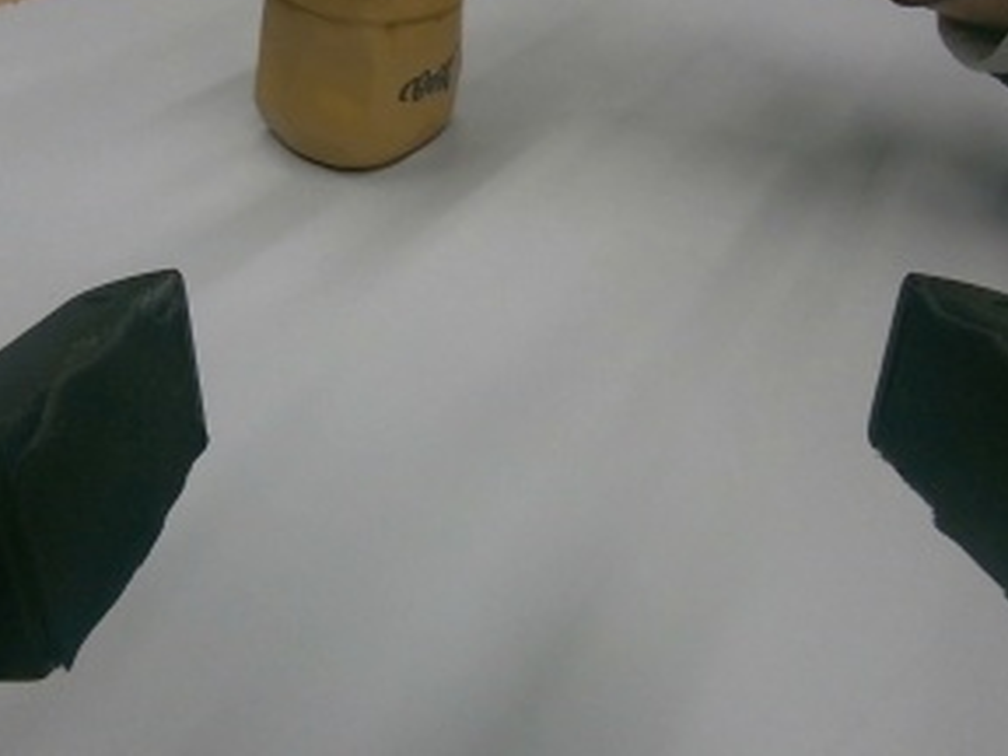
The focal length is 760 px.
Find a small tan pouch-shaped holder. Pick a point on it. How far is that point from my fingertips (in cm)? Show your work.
Where the fingertips would meet: at (551, 349), depth: about 11.2 cm
Small tan pouch-shaped holder: at (362, 36), depth: about 26.5 cm
Ahead = object depth - fingertip depth = 26.5 - 11.2 = 15.3 cm
Right of the fingertips: about -5.2 cm
Down from the fingertips: about -10.7 cm
Total distance = sqrt(ahead^2 + right^2 + down^2) = sqrt(15.3^2 + (-5.2)^2 + (-10.7)^2) = 19.4 cm
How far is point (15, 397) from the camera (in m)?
0.063
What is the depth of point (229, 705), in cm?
16.2
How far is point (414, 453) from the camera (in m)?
0.214
